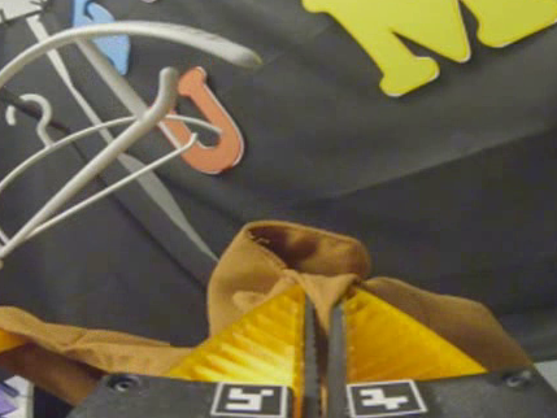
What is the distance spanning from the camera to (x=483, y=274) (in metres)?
0.799

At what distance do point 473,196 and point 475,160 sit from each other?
0.299ft

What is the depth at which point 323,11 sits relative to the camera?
0.612m

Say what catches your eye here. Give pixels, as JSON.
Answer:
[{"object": "brown garment", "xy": [290, 248]}]

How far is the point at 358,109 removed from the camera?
71.8cm

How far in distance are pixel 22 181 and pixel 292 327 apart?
1.246 meters

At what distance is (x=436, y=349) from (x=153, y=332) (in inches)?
47.78

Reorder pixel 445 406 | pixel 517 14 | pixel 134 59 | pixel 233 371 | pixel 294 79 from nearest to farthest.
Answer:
pixel 445 406, pixel 233 371, pixel 517 14, pixel 294 79, pixel 134 59

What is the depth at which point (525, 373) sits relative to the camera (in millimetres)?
69

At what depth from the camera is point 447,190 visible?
2.344 ft

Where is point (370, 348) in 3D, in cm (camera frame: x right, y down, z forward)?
(2.5, 4.5, 10.2)

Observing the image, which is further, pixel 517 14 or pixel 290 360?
pixel 517 14

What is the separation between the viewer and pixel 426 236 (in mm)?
821

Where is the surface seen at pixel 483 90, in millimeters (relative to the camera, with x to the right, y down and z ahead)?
(331, -213, 547)

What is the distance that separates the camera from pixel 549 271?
0.693 meters

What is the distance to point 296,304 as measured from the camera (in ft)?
0.433

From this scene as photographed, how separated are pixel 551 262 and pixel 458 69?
50.9 centimetres

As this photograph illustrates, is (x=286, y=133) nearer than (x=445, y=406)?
No
